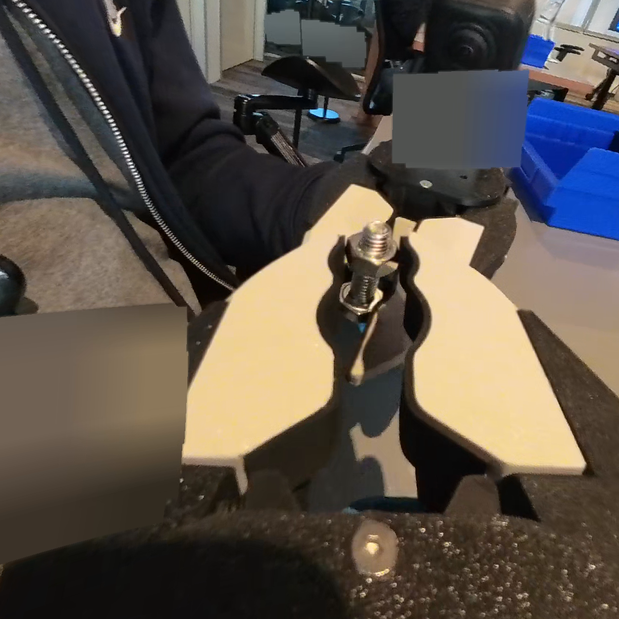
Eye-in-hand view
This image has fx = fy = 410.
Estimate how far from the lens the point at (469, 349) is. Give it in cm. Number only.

8

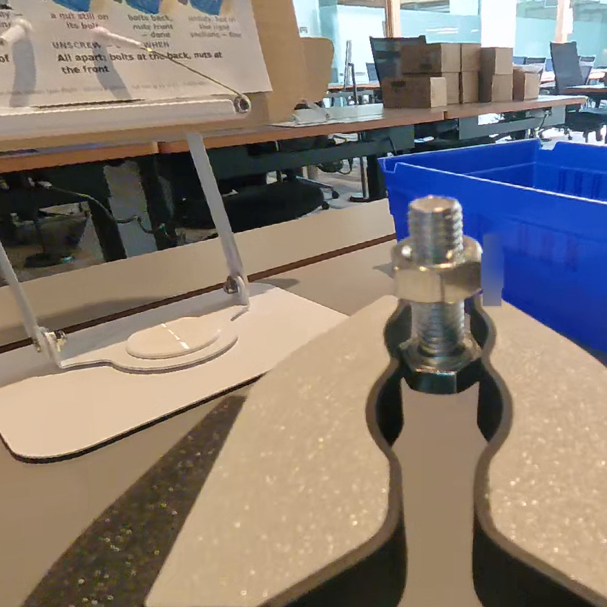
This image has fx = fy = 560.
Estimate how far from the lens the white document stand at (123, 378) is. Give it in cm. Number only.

40

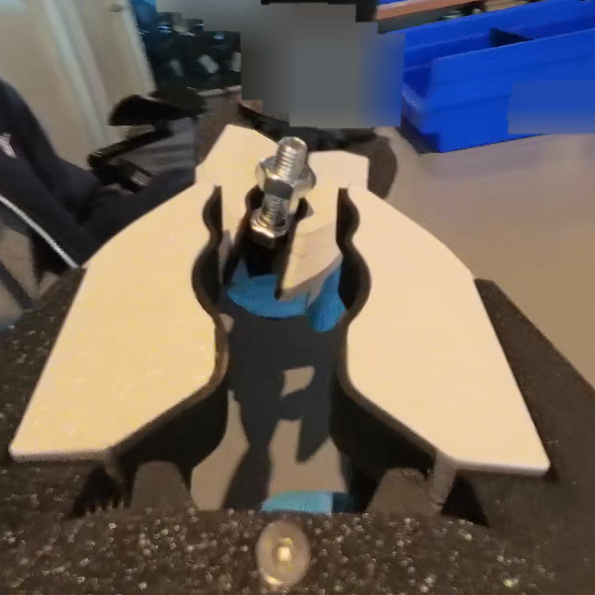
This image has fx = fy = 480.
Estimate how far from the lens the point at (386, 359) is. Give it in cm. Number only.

8

